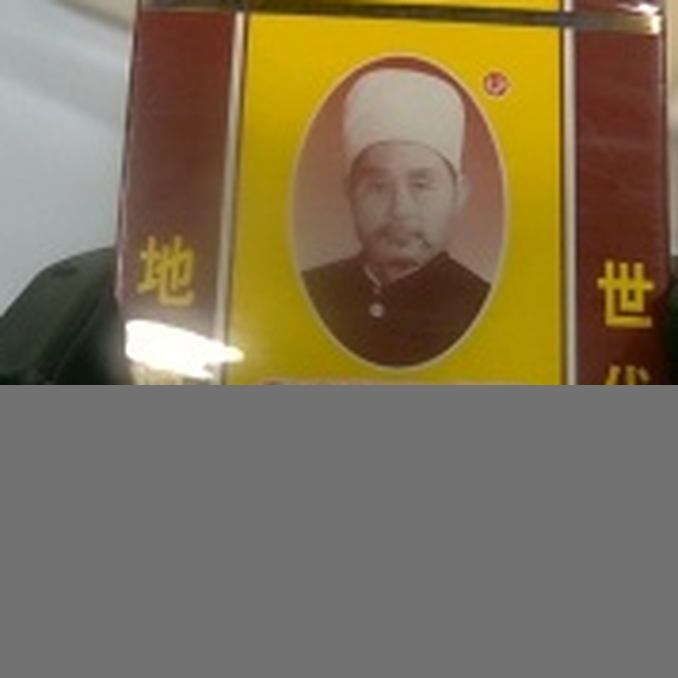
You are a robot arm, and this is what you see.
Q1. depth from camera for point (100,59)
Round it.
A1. Its depth is about 24 cm.

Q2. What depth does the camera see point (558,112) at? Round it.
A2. 8 cm, roughly.

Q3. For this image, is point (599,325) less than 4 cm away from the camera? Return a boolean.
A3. false

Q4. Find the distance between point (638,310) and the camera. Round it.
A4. Approximately 8 cm.

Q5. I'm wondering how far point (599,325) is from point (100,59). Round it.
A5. About 19 cm apart.

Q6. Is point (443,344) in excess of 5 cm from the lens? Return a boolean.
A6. true

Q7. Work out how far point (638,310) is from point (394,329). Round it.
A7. It's about 2 cm.

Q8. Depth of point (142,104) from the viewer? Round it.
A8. Depth: 8 cm.

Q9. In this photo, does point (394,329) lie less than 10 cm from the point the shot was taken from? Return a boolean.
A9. true

